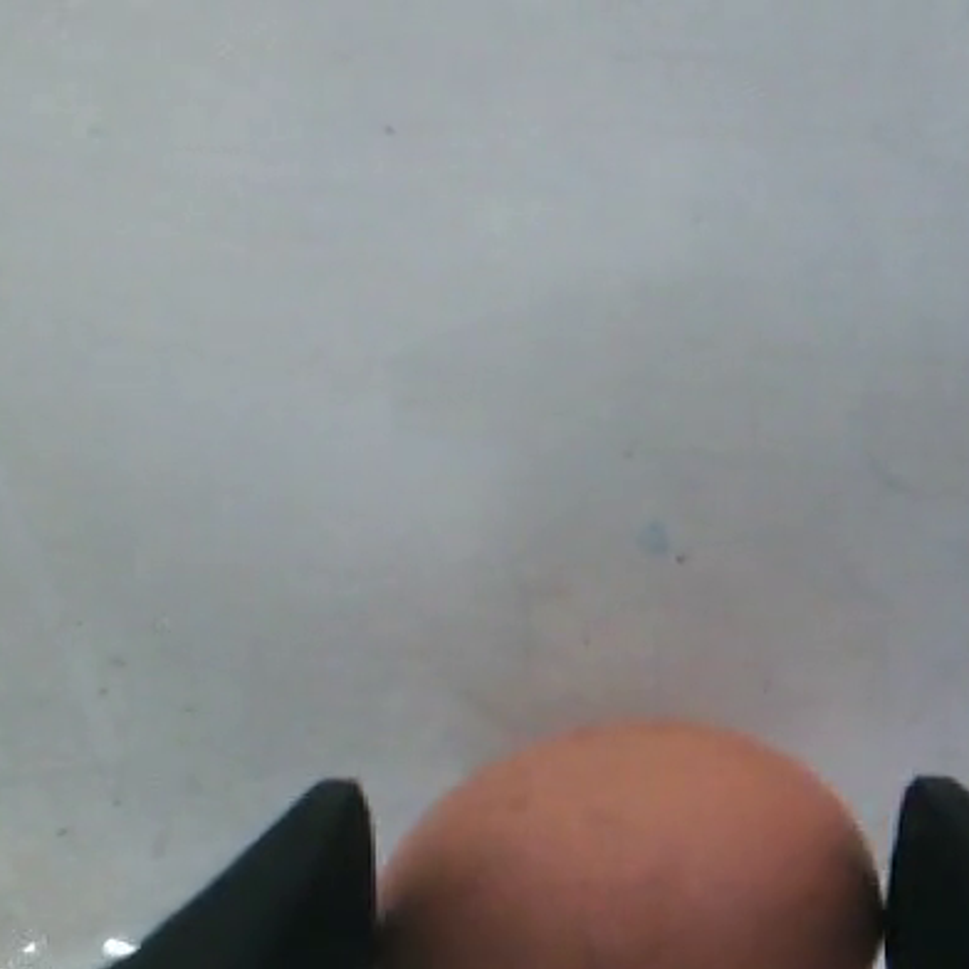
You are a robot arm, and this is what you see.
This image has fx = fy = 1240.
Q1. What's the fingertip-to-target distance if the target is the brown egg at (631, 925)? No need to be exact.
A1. 1 cm

